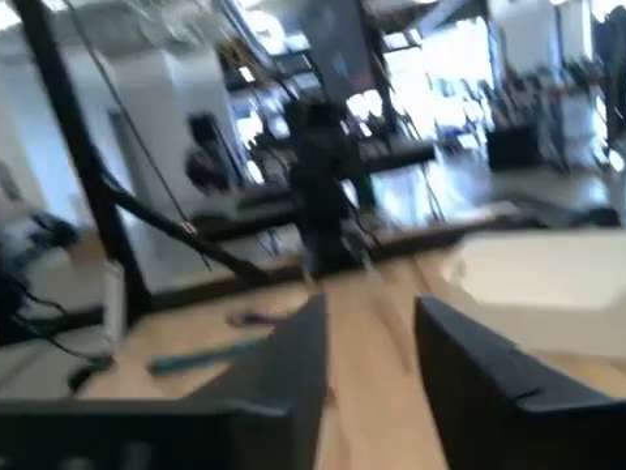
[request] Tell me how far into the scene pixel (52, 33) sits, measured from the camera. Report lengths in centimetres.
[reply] approx. 67.2 centimetres
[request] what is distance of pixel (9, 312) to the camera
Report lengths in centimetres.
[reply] approx. 80.0 centimetres
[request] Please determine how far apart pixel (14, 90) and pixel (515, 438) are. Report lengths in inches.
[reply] approx. 213.5 inches
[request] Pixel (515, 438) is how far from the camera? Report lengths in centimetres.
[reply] approx. 5.9 centimetres
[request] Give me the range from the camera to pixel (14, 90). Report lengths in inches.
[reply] approx. 171.2 inches
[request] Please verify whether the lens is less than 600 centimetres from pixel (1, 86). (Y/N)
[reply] Y
